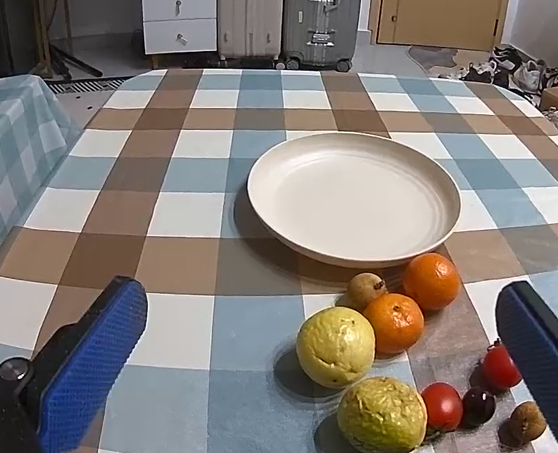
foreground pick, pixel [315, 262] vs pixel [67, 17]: pixel [315, 262]
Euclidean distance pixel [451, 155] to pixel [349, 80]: 251 millimetres
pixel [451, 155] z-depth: 481 millimetres
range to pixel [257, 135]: 505 millimetres
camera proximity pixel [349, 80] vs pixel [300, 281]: pixel [300, 281]
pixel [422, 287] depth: 286 millimetres
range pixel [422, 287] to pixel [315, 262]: 95 millimetres
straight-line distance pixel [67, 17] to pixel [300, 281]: 2380 millimetres
